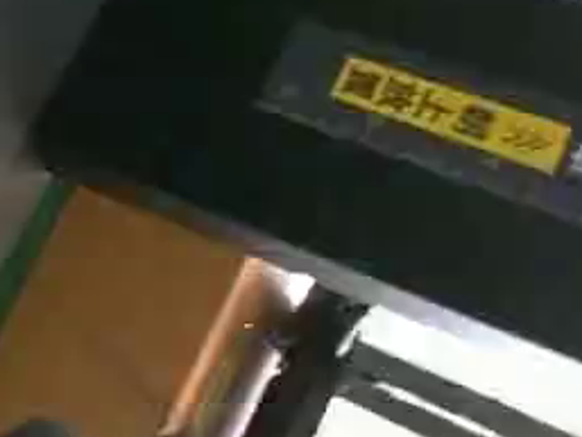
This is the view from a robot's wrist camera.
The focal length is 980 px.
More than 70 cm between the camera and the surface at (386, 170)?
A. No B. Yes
A

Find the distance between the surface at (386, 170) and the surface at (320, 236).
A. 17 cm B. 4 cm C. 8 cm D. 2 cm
B

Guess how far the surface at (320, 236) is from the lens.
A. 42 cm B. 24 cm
A

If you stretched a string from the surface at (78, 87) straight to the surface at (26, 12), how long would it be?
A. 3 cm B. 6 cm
B

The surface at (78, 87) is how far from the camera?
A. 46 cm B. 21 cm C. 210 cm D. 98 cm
A

